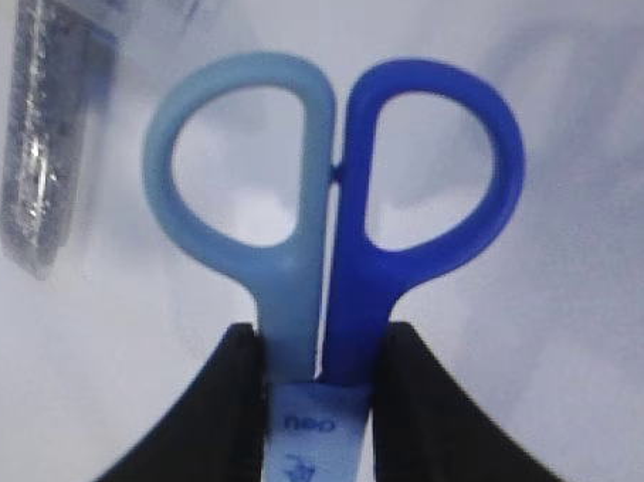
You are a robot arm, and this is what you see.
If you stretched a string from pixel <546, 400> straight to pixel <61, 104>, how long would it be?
About 6 in.
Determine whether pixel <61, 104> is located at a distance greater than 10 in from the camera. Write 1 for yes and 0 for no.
0
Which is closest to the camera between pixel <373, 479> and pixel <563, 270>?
Pixel <563, 270>.
